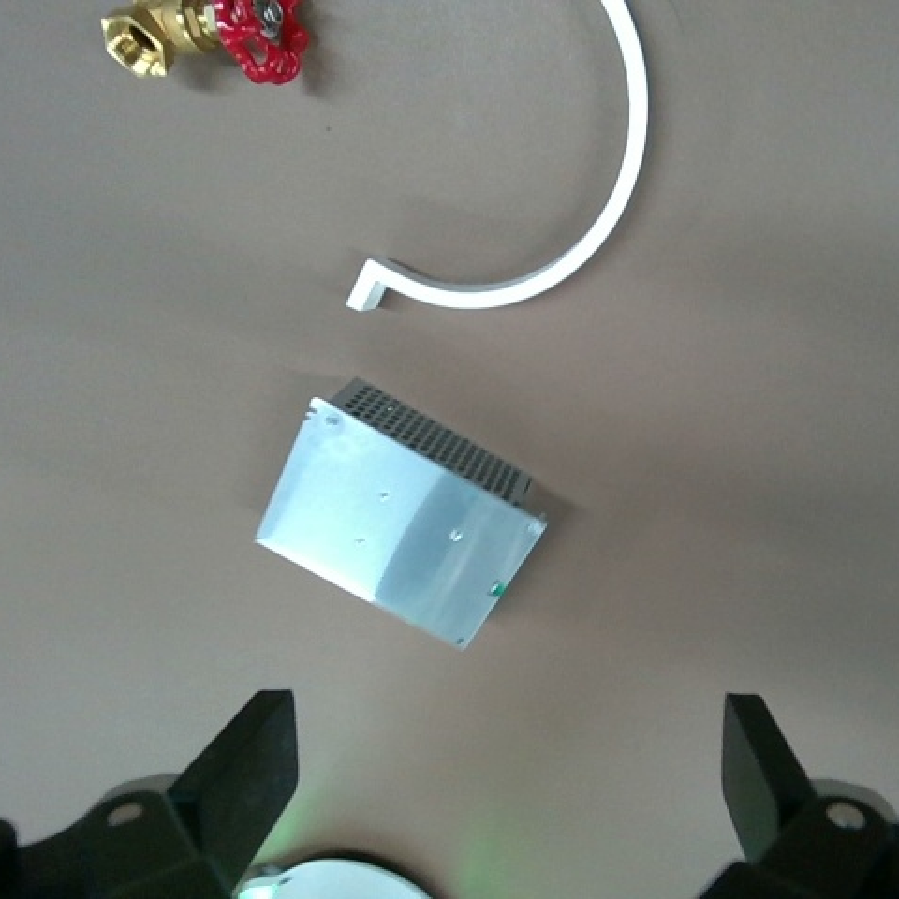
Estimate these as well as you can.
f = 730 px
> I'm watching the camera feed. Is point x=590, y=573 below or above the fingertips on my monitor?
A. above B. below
A
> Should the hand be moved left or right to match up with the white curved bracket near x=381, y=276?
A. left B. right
A
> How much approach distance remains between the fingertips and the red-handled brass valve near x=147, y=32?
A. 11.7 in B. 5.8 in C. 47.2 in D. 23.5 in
B
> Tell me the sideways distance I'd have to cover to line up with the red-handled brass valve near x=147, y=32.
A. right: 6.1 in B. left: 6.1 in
B
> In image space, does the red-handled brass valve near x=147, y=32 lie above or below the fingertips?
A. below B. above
B
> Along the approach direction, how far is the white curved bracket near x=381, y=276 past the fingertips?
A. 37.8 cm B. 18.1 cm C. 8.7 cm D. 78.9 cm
B
